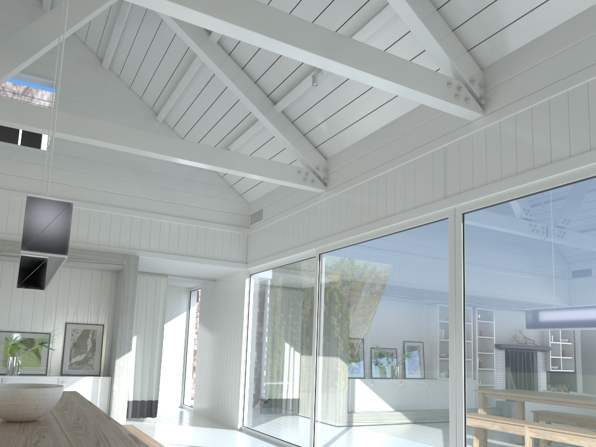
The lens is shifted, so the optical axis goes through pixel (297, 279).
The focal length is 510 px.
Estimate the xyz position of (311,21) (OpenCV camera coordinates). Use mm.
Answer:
(124, -2353, 4669)

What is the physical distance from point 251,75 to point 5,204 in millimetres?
3497

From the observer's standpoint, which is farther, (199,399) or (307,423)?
(199,399)

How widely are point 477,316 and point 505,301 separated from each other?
276mm

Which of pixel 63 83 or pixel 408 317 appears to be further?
pixel 63 83

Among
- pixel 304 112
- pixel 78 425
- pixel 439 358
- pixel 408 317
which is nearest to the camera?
pixel 78 425

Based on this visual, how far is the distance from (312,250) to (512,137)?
2909 mm

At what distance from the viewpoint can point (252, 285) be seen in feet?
25.7

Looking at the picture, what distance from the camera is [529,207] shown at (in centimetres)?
363

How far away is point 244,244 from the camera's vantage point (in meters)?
7.98

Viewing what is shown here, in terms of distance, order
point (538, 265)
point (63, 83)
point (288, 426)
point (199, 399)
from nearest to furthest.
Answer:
point (538, 265) → point (288, 426) → point (63, 83) → point (199, 399)

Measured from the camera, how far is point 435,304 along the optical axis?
4.35m

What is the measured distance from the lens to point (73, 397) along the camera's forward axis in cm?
407

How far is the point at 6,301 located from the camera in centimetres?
663

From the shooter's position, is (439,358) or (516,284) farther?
(439,358)

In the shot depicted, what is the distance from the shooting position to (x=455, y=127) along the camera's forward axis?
4.30 meters

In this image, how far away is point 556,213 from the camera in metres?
3.44

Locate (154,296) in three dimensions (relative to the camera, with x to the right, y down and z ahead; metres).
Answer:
(-2.38, 0.28, 8.52)

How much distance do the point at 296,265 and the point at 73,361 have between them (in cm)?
327

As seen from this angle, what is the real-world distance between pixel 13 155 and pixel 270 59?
11.9ft

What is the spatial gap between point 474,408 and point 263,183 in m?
4.58

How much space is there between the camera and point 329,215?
594cm

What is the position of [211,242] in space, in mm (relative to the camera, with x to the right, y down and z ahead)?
(-1301, -563, 7723)
